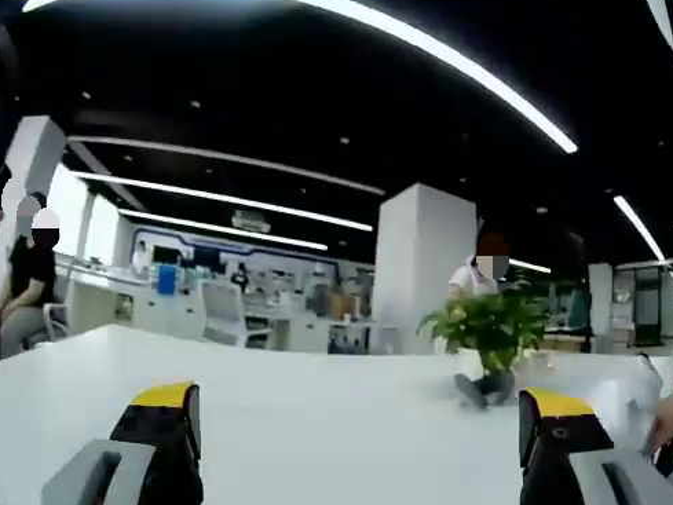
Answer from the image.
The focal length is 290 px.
### Identify the one closer to the camera: the small potted plant near (487,332) or pixel (183,180). Use a full sentence.
Out of the small potted plant near (487,332) and pixel (183,180), closest to the camera is the small potted plant near (487,332).

### Which lies at the greater depth: pixel (136,213) or pixel (321,431)? Use a full sentence.
From the camera's viewpoint, the farther of pixel (136,213) and pixel (321,431) is pixel (136,213).

### Estimate depth: pixel (446,36). A rough figure will do. Use a full sentence.
The estimated depth of pixel (446,36) from the camera is 1.3 m.

### I'd like the distance from the camera to pixel (403,266). A rough figure will do. Tell me briefly.
Pixel (403,266) appears at a camera distance of 3.2 m.

### From the camera's viewpoint, is pixel (269,289) closer in than pixel (304,18)? (yes/no)
No.

### How far from the small potted plant near (487,332) is pixel (304,18)? A rough figure will do. Use a full sentence.
Pixel (304,18) and the small potted plant near (487,332) are 1.9 m apart.

### I need the actual distance from pixel (136,213) to pixel (269,289), not the on-screen one. A rough figure will do. Use a full sentence.
The segment joining pixel (136,213) and pixel (269,289) has a length of 2.9 m.

